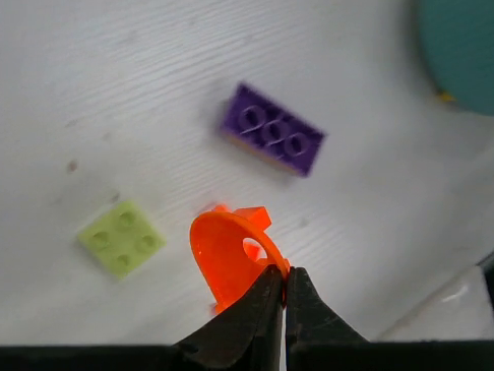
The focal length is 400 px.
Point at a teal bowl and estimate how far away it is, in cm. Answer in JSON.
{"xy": [485, 58], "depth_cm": 25.2}
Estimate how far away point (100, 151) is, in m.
0.216
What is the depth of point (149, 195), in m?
0.230
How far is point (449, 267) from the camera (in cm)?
34.6
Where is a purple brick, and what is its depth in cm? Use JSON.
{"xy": [257, 123], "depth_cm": 23.4}
